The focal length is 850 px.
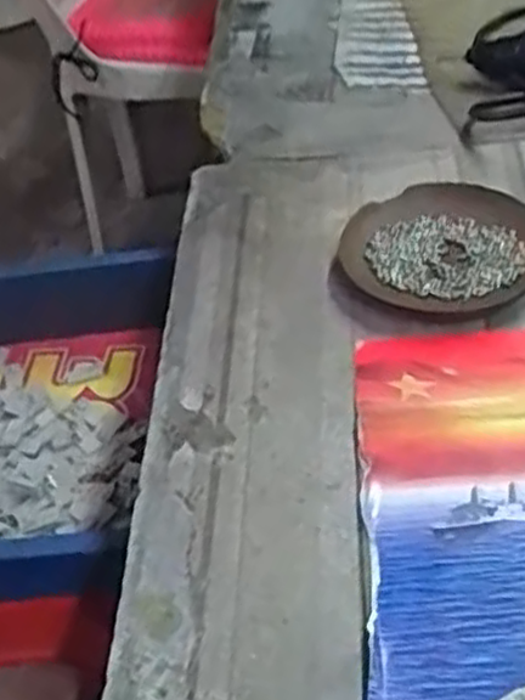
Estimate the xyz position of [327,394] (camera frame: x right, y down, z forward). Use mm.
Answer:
(33, 23, 433)

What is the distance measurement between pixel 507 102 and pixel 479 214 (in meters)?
0.14

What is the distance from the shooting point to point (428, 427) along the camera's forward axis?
1.317ft

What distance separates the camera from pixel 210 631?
0.34 metres

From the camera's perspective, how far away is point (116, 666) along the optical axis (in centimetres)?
33.5

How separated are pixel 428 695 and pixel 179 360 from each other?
235 millimetres

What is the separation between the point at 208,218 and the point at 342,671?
335mm

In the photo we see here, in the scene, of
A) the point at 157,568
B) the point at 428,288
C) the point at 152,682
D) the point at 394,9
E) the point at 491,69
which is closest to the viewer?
the point at 152,682

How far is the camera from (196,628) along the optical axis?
341mm

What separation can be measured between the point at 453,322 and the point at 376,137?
224 mm

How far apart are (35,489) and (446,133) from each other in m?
0.39

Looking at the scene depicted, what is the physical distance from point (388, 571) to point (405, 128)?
1.293 feet

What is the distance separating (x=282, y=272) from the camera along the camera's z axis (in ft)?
1.69

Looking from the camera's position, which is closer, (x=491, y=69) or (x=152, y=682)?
(x=152, y=682)

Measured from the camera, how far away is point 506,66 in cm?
64.0

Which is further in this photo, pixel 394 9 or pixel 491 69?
pixel 394 9

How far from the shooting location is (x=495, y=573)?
33.7cm

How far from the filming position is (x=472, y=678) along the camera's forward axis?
303 mm

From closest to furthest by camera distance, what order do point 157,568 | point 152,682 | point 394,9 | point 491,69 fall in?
1. point 152,682
2. point 157,568
3. point 491,69
4. point 394,9

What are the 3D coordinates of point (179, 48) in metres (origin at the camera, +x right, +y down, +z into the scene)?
(-0.119, -0.444, 1.377)

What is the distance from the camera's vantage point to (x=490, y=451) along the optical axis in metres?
0.38

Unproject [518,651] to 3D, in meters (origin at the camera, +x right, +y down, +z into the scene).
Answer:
(0.099, 0.116, 0.309)
